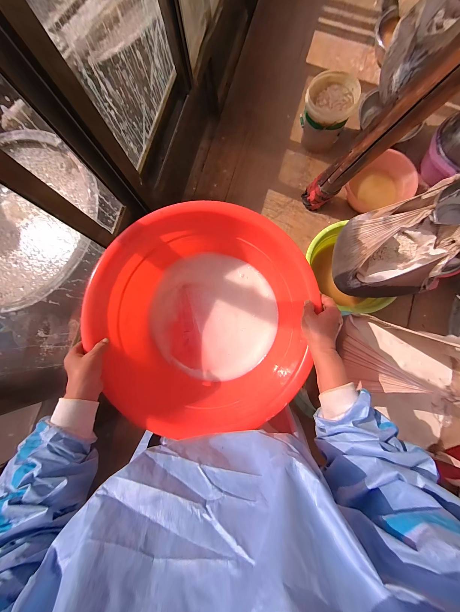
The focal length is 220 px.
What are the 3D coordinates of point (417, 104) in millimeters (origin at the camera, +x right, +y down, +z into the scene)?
(558, -599, 661)

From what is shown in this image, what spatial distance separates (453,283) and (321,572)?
1631 millimetres

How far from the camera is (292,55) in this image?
151.2cm

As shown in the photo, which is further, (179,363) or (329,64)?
(329,64)

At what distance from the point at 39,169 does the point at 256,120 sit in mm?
1303

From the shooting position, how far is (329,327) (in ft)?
1.21

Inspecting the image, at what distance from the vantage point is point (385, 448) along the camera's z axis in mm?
283

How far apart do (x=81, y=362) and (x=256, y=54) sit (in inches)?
85.14

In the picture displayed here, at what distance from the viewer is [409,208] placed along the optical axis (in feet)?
2.38

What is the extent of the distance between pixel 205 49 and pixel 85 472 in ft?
5.21

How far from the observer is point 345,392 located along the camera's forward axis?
331 mm

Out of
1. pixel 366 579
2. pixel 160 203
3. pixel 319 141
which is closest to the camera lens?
pixel 366 579

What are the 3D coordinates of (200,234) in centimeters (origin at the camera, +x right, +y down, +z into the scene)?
(-7.0, -17.0, 52.9)

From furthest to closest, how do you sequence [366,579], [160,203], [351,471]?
[160,203] → [351,471] → [366,579]

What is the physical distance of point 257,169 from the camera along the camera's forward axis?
1369 mm

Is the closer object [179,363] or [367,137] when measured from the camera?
[179,363]

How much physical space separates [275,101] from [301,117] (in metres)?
0.34

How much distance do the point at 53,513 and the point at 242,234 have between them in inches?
21.09

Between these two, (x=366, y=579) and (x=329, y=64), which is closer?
(x=366, y=579)

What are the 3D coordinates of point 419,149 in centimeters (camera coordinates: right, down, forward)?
(107.8, -89.2, 126.5)

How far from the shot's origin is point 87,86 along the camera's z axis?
2.039 feet

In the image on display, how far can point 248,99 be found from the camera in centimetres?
146.5

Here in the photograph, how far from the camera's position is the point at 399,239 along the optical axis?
2.782 ft
